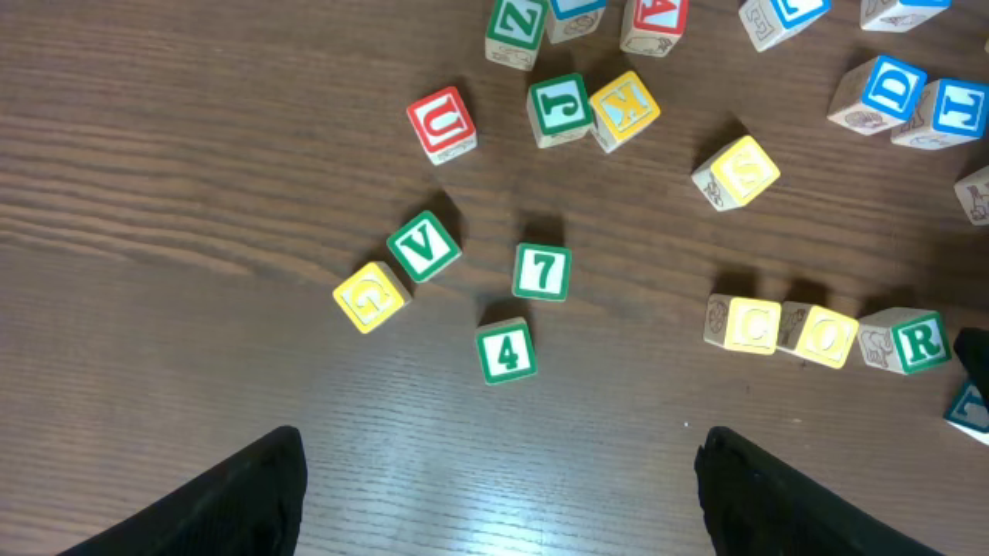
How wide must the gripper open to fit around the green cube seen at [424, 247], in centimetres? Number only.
3.2
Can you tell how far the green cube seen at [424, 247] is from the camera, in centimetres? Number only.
28.0
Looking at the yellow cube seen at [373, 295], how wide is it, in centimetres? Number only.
3.4
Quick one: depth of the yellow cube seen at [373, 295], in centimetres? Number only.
28.0
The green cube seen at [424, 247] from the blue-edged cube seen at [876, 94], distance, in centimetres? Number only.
27.0
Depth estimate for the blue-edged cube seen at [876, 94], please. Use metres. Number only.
0.281
